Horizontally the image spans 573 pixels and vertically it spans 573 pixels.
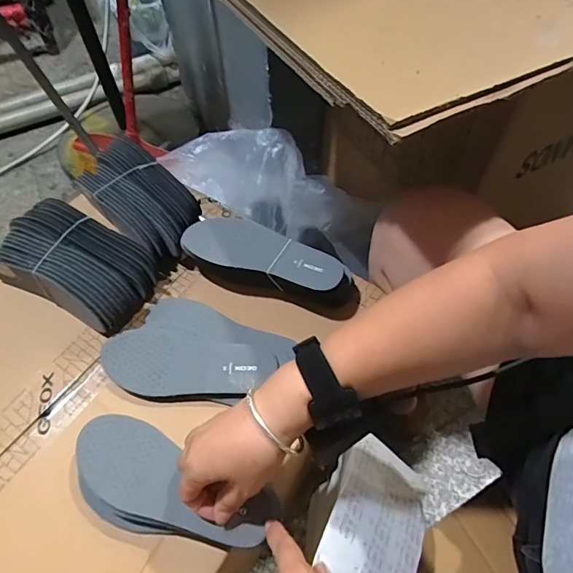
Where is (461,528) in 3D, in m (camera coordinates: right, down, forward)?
(0.178, 0.246, 0.450)

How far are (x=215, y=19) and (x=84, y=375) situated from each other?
0.823m

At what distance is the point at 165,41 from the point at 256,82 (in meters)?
0.841

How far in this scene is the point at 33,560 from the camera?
38.1 cm

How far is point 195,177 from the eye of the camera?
0.890 m

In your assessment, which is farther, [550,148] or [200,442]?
[550,148]

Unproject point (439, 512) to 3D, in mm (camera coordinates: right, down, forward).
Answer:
(242, 358, 698)

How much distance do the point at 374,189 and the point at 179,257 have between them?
0.370 meters

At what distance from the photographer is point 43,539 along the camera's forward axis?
1.276ft

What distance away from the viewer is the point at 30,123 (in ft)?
4.441

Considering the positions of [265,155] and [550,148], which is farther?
[265,155]

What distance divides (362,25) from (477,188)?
0.299 metres

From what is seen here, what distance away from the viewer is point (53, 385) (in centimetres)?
46.3

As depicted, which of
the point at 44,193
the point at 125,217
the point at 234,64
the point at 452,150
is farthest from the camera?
the point at 44,193

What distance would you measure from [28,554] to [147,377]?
0.590 feet

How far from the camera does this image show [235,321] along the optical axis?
0.506 metres

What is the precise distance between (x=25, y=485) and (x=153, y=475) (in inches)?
5.27

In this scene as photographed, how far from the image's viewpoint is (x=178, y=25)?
1144mm

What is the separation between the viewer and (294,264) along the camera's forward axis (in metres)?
0.487

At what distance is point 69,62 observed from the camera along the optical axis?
64.53 inches

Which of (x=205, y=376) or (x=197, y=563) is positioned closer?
(x=197, y=563)

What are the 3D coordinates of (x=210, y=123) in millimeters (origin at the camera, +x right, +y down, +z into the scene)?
(-225, -480, 1212)

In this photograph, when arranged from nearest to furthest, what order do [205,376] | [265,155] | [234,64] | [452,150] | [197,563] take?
[197,563], [205,376], [452,150], [265,155], [234,64]
